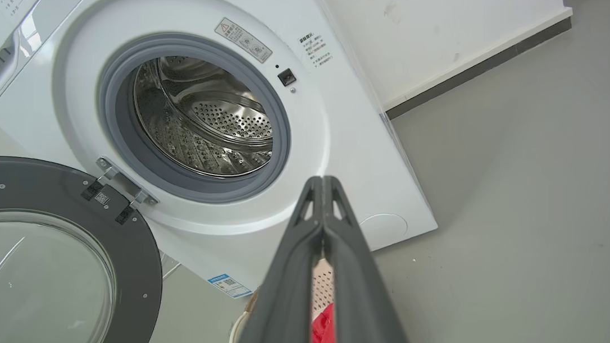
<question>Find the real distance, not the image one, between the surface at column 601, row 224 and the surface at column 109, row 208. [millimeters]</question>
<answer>908 millimeters</answer>
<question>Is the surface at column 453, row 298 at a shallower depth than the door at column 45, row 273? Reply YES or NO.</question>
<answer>NO</answer>
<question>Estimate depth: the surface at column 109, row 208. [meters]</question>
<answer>0.541 meters</answer>
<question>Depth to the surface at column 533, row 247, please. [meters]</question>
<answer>0.501 meters</answer>
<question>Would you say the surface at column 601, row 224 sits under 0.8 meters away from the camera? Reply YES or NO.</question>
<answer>YES</answer>
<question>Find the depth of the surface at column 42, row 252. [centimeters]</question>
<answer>44.5 centimeters</answer>
